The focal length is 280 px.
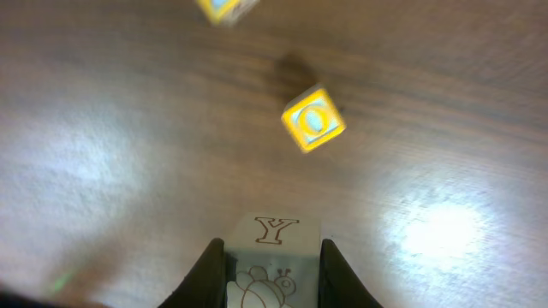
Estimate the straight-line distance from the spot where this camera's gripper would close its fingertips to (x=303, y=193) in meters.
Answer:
0.143

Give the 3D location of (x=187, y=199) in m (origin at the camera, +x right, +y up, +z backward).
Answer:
(-0.078, -0.043, -0.256)

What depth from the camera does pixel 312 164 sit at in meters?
0.225

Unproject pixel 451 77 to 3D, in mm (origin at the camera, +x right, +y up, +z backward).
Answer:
(123, 52, -189)

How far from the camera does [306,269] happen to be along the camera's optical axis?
80 mm

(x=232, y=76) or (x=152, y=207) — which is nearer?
(x=232, y=76)

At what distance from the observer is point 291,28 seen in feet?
0.636

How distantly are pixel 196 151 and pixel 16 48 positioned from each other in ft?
0.568

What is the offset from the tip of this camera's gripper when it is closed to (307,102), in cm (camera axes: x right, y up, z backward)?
(2.4, 6.8, -8.6)

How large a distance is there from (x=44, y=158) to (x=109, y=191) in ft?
0.231

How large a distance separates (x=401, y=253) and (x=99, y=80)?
29.6 cm

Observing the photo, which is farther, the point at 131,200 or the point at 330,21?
the point at 131,200

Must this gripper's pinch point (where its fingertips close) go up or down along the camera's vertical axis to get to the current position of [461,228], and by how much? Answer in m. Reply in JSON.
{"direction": "down", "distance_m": 0.026}

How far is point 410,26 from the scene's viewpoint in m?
0.183

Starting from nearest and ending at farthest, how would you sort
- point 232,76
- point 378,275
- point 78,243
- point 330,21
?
point 330,21 < point 232,76 < point 378,275 < point 78,243

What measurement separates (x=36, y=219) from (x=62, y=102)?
14.6 centimetres

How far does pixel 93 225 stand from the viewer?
286mm

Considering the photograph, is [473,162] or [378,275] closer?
[473,162]

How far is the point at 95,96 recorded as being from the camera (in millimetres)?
235

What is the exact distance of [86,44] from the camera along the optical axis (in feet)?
0.723

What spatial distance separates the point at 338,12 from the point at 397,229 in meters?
0.177

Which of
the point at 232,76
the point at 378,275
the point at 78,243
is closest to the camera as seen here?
the point at 232,76

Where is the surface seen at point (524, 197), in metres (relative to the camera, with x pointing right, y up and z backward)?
(0.191, -0.033, -0.208)

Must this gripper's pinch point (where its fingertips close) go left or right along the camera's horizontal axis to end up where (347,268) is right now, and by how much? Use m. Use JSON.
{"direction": "right", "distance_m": 0.020}

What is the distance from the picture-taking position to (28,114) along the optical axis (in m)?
0.251

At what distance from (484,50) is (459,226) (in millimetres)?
134

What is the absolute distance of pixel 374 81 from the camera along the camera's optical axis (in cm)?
19.7
